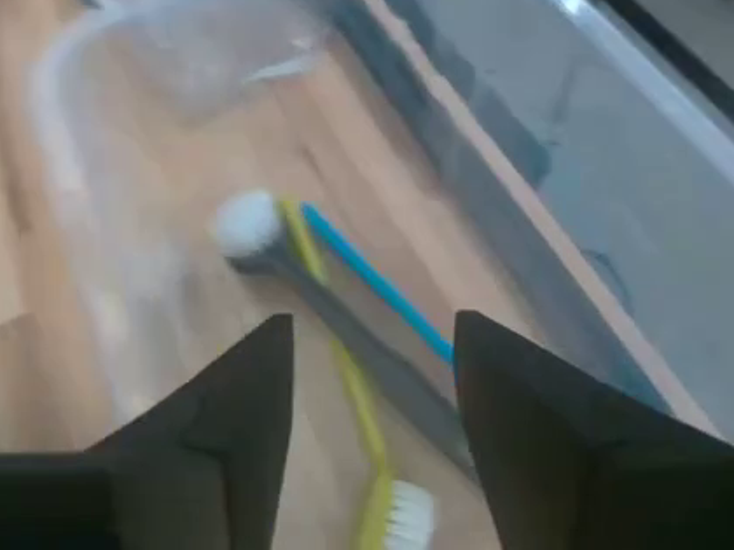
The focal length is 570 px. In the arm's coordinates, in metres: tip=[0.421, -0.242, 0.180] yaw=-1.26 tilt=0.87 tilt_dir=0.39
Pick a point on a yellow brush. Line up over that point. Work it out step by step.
Yellow brush: at (362, 419)
Spot straight below the gripper: (381, 461)
Gap right in the image ≈ -0.008 m
Gap up in the image ≈ 0.020 m
Image right, in the arm's axes = (cos(yaw), sin(yaw)) = (cos(-1.26), sin(-1.26)) = (0.306, -0.952)
Image up, in the arm's axes = (-sin(yaw), cos(yaw)) = (0.952, 0.306)
Move = gap right × image right + gap up × image up = -0.008 × (0.306, -0.952) + 0.020 × (0.952, 0.306) = (0.017, 0.014) m
Goal = tip + move = (0.421, -0.242) + (0.017, 0.014) = (0.438, -0.228) m
Distance to move = √(0.017² + 0.014²) = 0.022 m
Lined up before the move (within 0.02 m)? 0.022 ≥ 0.02, so no
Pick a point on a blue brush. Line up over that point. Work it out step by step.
Blue brush: at (381, 287)
Spot straight below the gripper: (381, 461)
Gap right in the image ≈ 0.003 m
Gap up in the image ≈ 0.088 m
Image right, in the arm's axes = (cos(yaw), sin(yaw)) = (cos(-1.26), sin(-1.26)) = (0.306, -0.952)
Image up, in the arm's axes = (-sin(yaw), cos(yaw)) = (0.952, 0.306)
Move = gap right × image right + gap up × image up = 0.003 × (0.306, -0.952) + 0.088 × (0.952, 0.306) = (0.085, 0.024) m
Goal = tip + move = (0.421, -0.242) + (0.085, 0.024) = (0.506, -0.218) m
Distance to move = √(0.085² + 0.024²) = 0.088 m
Lined up before the move (within 0.02 m)? 0.088 ≥ 0.02, so no
